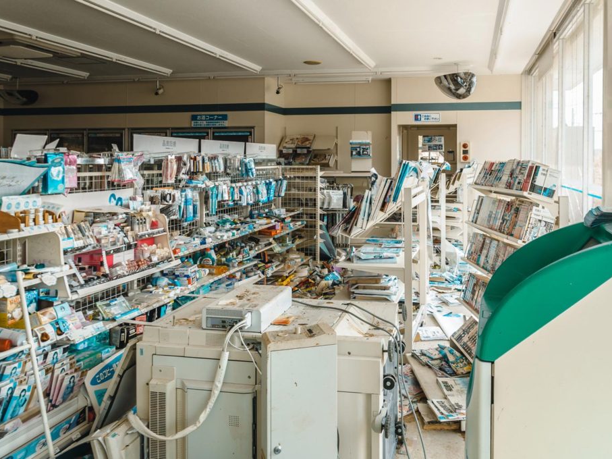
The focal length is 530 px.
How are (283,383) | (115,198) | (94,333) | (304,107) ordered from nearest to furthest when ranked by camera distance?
1. (283,383)
2. (94,333)
3. (115,198)
4. (304,107)

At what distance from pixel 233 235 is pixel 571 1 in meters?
4.30

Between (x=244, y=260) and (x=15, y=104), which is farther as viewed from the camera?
(x=15, y=104)

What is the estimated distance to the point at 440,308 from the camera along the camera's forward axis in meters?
6.50

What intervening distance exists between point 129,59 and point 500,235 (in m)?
6.82

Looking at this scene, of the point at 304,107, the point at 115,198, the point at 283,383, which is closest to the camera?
the point at 283,383

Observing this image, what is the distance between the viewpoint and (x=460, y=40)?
7.68m

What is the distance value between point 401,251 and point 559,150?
2.55m

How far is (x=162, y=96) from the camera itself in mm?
10908

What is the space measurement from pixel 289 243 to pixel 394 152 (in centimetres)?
360

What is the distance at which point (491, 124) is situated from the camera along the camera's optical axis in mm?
10220

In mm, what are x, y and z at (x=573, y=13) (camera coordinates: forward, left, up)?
(5571, -2821, 2277)

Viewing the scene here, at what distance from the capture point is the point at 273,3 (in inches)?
234

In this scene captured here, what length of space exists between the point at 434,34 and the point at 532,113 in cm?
309

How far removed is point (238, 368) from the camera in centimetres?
183

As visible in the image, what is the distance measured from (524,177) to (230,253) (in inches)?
137

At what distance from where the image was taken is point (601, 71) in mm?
4450

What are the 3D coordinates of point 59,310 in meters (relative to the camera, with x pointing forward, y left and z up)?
(3.22, 1.48, -0.48)

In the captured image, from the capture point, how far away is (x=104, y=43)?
785 cm

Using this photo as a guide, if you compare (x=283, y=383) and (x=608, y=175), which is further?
(x=608, y=175)

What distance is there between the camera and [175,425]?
1.87 meters

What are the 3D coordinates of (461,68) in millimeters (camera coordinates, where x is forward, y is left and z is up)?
(9782, -2876, 2968)

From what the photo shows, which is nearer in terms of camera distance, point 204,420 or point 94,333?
point 204,420
